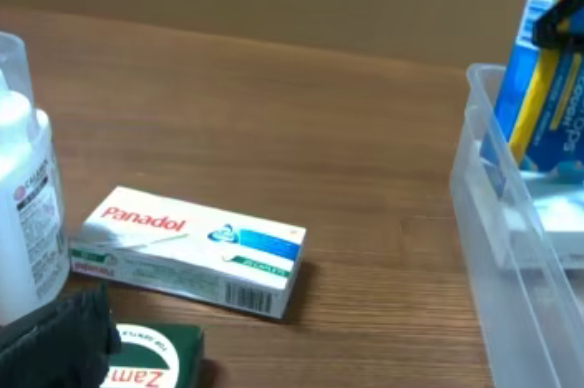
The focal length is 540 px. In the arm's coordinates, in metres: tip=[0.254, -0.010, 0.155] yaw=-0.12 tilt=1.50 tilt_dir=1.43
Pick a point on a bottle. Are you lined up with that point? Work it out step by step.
Bottle: pixel (2, 173)
Spot straight below the gripper: below the image
Error right in the image ~ -0.141 m
Error up in the image ~ 0.115 m
Image right, in the arm's axes = (cos(yaw), sin(yaw)) = (cos(-0.12), sin(-0.12)) = (0.993, -0.120)
Image up, in the arm's axes = (-sin(yaw), cos(yaw)) = (0.120, 0.993)
Move = error right * image right + error up * image up = -0.141 * (0.993, -0.120) + 0.115 * (0.120, 0.993) = (-0.126, 0.131) m
Goal = tip + move = (0.254, -0.010) + (-0.126, 0.131) = (0.128, 0.121) m
Length of the move = sqrt((-0.126)**2 + 0.131**2) = 0.182 m
Lined up (within 0.02 m)? 0.182 >= 0.02, so no
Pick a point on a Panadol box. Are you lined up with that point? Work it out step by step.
Panadol box: pixel (180, 247)
Spot straight below the gripper: below the image
Error right in the image ~ -0.078 m
Error up in the image ~ 0.150 m
Image right, in the arm's axes = (cos(yaw), sin(yaw)) = (cos(-0.12), sin(-0.12)) = (0.993, -0.120)
Image up, in the arm's axes = (-sin(yaw), cos(yaw)) = (0.120, 0.993)
Move = error right * image right + error up * image up = -0.078 * (0.993, -0.120) + 0.150 * (0.120, 0.993) = (-0.059, 0.158) m
Goal = tip + move = (0.254, -0.010) + (-0.059, 0.158) = (0.195, 0.148) m
Length of the move = sqrt((-0.059)**2 + 0.158**2) = 0.169 m
Lined up (within 0.02 m)? 0.169 >= 0.02, so no
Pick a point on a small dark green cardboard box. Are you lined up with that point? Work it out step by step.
Small dark green cardboard box: pixel (150, 382)
Spot straight below the gripper: below the image
Error right in the image ~ -0.068 m
Error up in the image ~ 0.073 m
Image right, in the arm's axes = (cos(yaw), sin(yaw)) = (cos(-0.12), sin(-0.12)) = (0.993, -0.120)
Image up, in the arm's axes = (-sin(yaw), cos(yaw)) = (0.120, 0.993)
Move = error right * image right + error up * image up = -0.068 * (0.993, -0.120) + 0.073 * (0.120, 0.993) = (-0.059, 0.081) m
Goal = tip + move = (0.254, -0.010) + (-0.059, 0.081) = (0.195, 0.071) m
Length of the move = sqrt((-0.059)**2 + 0.081**2) = 0.100 m
Lined up (within 0.02 m)? 0.100 >= 0.02, so no
